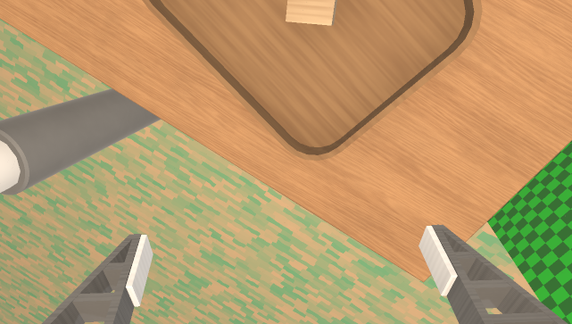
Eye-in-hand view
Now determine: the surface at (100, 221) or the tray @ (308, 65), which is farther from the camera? The surface at (100, 221), by depth.
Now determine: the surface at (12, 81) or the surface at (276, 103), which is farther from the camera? The surface at (12, 81), by depth.
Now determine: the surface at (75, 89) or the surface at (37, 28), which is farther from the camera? The surface at (75, 89), by depth.
